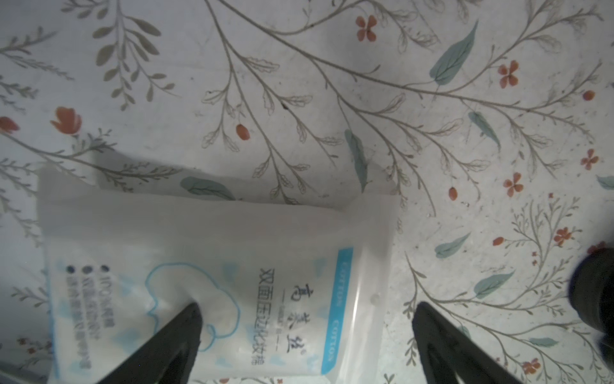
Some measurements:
What is the distance between the camera and the surface at column 497, row 146 (centimeters)? Digits only. 13.0
how far the surface at column 109, row 287 from the surface at column 454, row 237
In centimeters, please. Digits only. 18.0
Checking: how far is the surface at column 293, row 277 from my camera right now (centimeters)? Digits only. 9.3
How far is the surface at column 137, row 335 away from the surface at column 226, row 162 (centimeters)? Digits only. 7.8
Verify: the surface at column 109, row 287 has smaller depth from the camera than the surface at column 454, row 237. (Y/N) Y
What's the depth to the surface at column 226, row 162 (centimeters)? Digits only. 11.4
In this picture, how far from the camera is the surface at column 181, row 29 (centimeters)? Digits only. 10.0
Judge whether the surface at column 137, row 335 lies more than 5.5 centimetres away from the camera. (Y/N) Y
